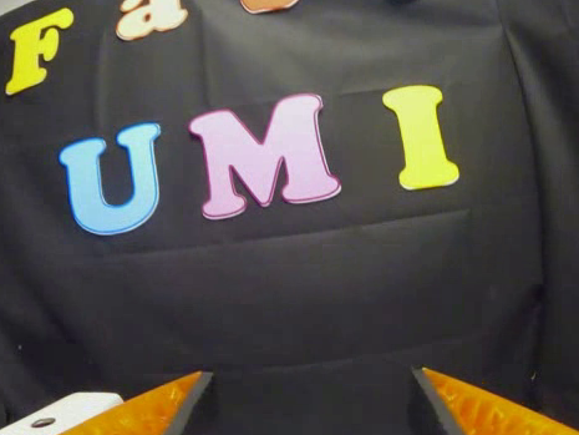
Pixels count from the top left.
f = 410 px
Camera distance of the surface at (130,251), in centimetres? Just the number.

98.5

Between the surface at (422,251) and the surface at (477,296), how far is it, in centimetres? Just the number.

19.0

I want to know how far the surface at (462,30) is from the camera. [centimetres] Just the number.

98.7

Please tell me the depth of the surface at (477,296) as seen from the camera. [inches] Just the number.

34.9

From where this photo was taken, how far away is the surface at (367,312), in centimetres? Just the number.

90.5

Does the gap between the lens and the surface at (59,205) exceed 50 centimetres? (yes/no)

yes

